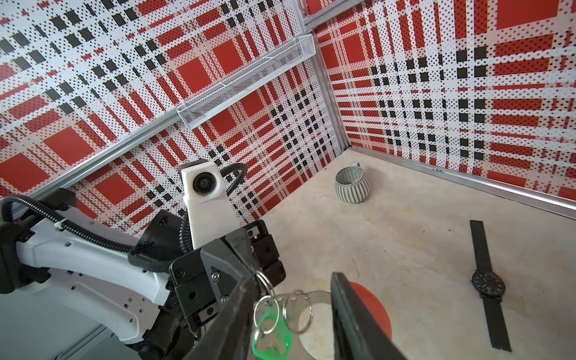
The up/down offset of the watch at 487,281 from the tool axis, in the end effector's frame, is 0.212 m down.
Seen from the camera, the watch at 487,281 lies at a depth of 0.340 m.
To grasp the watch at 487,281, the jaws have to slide right.
